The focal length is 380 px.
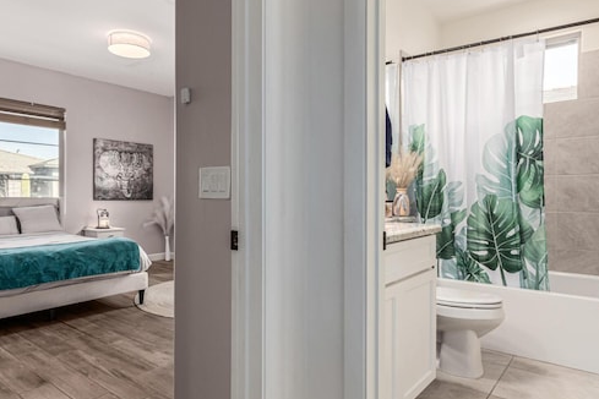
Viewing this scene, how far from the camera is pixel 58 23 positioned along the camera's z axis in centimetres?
362

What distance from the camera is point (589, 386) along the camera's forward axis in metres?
2.18

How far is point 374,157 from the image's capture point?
1.23m

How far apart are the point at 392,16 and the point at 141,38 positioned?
8.14 ft

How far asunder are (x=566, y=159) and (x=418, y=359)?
252cm

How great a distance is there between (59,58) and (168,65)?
1.26 metres

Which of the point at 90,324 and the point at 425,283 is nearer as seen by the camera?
the point at 425,283

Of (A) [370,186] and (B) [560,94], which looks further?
(B) [560,94]

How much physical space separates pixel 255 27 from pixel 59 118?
16.5 ft

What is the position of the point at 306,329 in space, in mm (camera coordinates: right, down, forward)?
(23, 435, 1286)

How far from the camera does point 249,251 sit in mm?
1158

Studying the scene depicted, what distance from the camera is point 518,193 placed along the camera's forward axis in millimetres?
2742

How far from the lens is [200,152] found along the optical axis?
148 centimetres

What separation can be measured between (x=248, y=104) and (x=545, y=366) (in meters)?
2.48

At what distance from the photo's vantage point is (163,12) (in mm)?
3463

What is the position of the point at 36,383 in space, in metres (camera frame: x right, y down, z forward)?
(-1.48, 1.04, 2.11)

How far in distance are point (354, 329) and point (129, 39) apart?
372 cm

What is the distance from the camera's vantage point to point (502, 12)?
3.61 meters

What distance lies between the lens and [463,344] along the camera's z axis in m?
2.28

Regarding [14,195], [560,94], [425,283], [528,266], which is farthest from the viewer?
[14,195]

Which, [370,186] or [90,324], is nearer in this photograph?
[370,186]

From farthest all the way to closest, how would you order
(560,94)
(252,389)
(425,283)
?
(560,94) → (425,283) → (252,389)

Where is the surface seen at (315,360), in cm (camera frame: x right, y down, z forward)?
(5, 54, 129)
